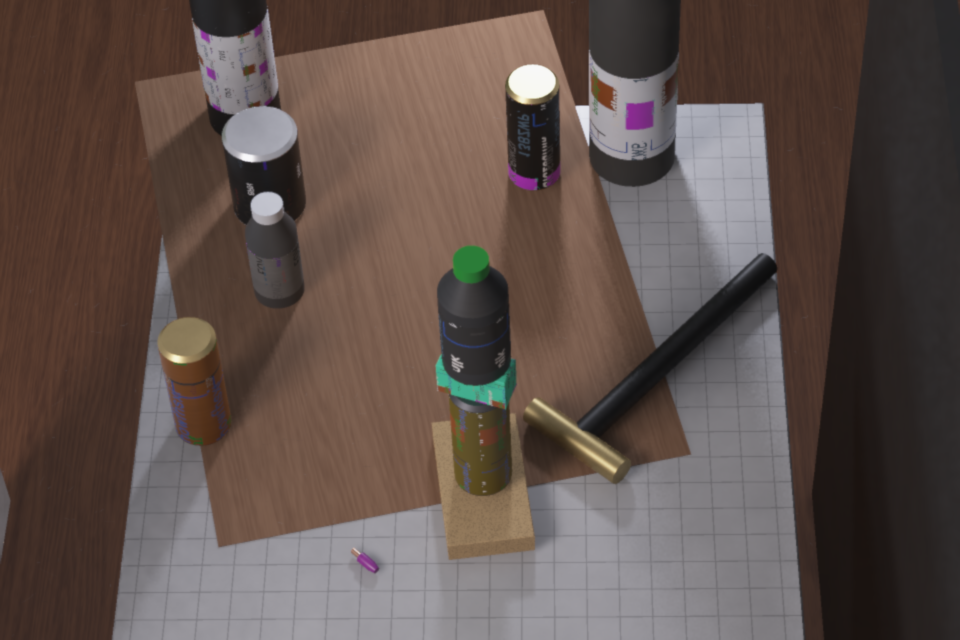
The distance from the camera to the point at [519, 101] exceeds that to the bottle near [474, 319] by 0.37 meters.
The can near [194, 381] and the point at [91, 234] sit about 1.26 meters from each other.
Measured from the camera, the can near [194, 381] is 2.29 meters away.
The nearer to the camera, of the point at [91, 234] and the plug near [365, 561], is the plug near [365, 561].
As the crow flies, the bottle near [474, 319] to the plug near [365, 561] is 0.30 meters.
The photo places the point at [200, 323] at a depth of 2.30 meters.
